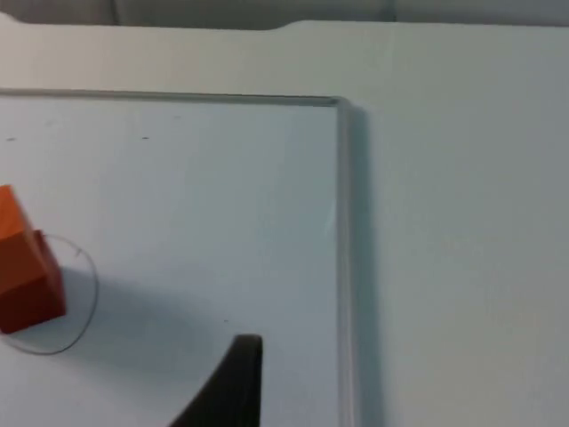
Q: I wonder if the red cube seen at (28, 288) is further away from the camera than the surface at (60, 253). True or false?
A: False
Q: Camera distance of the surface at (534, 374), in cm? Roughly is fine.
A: It's 40cm away.
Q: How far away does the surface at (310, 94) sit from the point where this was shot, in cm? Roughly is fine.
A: 63cm from the camera.
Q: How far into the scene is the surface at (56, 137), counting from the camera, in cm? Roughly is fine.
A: That's 57cm.
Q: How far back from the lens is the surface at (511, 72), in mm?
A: Depth: 657mm.
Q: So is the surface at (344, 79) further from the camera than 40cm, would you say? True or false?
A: True
